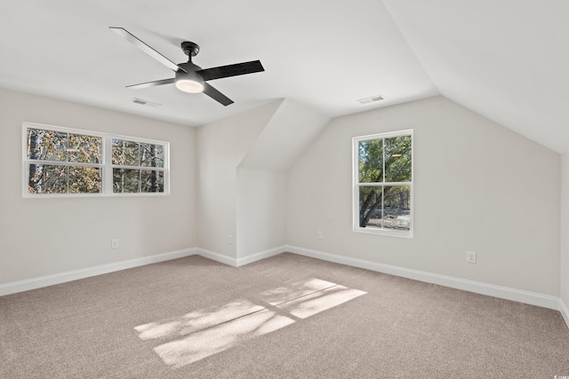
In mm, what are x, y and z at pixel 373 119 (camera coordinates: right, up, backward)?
(1381, 1086, -4078)

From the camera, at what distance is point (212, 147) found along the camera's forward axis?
15.8 ft

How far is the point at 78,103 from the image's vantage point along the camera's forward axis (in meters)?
3.71

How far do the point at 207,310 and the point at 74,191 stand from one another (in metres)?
2.68

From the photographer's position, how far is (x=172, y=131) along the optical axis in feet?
15.8

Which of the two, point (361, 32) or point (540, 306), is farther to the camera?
point (540, 306)

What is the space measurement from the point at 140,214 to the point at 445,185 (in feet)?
15.2

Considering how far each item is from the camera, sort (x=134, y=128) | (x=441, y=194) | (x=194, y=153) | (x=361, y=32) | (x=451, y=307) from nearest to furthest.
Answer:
(x=361, y=32)
(x=451, y=307)
(x=441, y=194)
(x=134, y=128)
(x=194, y=153)

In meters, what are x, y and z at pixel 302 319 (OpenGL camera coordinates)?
(0.18, -1.27, -2.56)

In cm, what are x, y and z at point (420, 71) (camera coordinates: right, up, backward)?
(141, 122, -273)

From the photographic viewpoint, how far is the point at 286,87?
3.22m

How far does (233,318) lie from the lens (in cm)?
262

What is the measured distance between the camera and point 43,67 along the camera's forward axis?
2635 millimetres

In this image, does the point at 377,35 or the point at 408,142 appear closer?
the point at 377,35

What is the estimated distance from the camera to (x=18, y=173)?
3.27m

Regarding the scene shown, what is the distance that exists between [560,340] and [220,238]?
4.28 meters

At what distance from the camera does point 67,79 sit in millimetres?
2924

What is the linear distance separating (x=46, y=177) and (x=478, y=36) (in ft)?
15.6

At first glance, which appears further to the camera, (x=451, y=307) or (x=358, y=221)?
(x=358, y=221)

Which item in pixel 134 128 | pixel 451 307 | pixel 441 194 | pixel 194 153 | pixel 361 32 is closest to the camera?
pixel 361 32

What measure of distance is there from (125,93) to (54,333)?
8.87 ft

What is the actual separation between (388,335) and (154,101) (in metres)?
3.95

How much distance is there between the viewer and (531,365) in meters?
1.90
